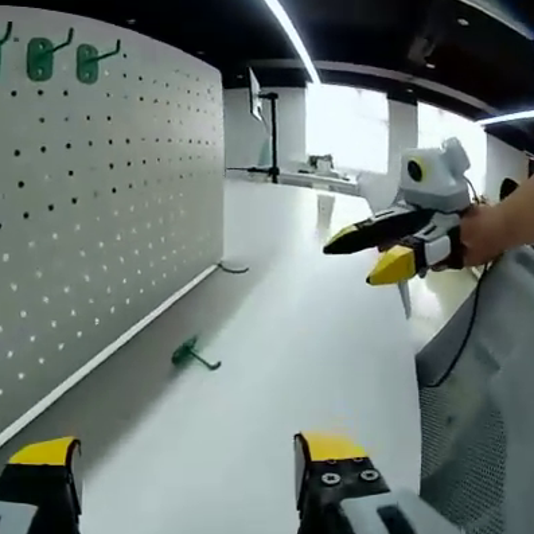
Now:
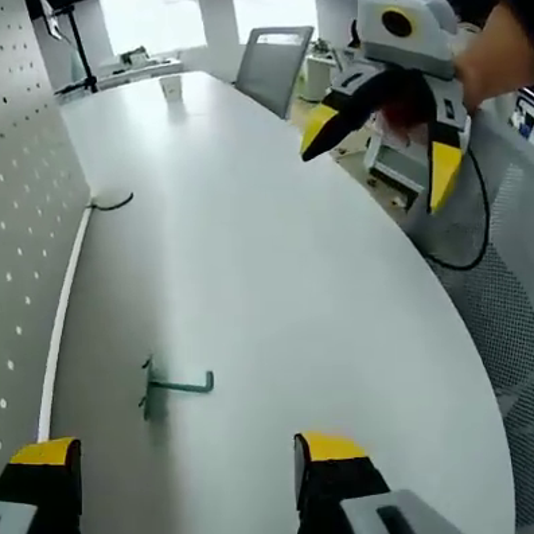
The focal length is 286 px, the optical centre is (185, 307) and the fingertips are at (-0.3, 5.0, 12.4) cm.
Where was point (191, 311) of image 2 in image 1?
[233, 335]
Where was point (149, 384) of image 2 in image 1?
[187, 349]
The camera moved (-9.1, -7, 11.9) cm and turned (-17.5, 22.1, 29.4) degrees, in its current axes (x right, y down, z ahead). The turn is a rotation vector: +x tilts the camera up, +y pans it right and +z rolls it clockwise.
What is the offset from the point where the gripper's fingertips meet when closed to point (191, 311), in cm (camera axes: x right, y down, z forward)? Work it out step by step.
Same point in image 1: (233, 335)
Lens distortion: small
With the camera's turn undone = (233, 335) rotated by (17.5, -22.1, -29.4) degrees = (110, 250)
Disparity in x = 110 - 191 = -81 px
Pixels from centre = 110 - 185 = -75 px
Depth = (focal length * move right - pixels from centre * move ahead) / disparity = (286 * (-9.1) - (-75) * 11.9) / (-81) = (-2602.6 - (-892.5)) / (-81) = -1710.1 / (-81) = 21.1 cm
Right of the camera = (x - centre x) * depth / focal length = (191 - 185) * 21.1 / 286 = 0.4 cm
Down from the camera = (y - centre y) * depth / focal length = (311 - 307) * 21.1 / 286 = 0.3 cm
From the fingertips = (right, down, depth) - fingertips = (0.4, 0.3, 21.1) - (-0.3, 5.0, 12.4) = (0.7, -4.7, 8.7) cm
Between the fingers? no
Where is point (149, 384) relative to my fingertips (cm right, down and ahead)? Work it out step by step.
Same point in image 1: (187, 349)
Lens distortion: small
With the camera's turn undone = (187, 349) rotated by (17.5, -22.1, -29.4) degrees = (75, 287)
Disparity in y = 287 - 384 = -97 px
Pixels from centre = 287 - 307 = -20 px
Depth = (focal length * move down - pixels from centre * move ahead) / disparity = (286 * (-7) - (-20) * 11.9) / (-97) = (-2002 - (-238)) / (-97) = -1764 / (-97) = 18.2 cm
Right of the camera: about -2.4 cm
Down from the camera: about 5.0 cm
From the fingertips = (right, down, depth) - fingertips = (-2.4, 5.0, 18.2) - (-0.3, 5.0, 12.4) = (-2.1, 0.0, 5.8) cm
Between the fingers? no
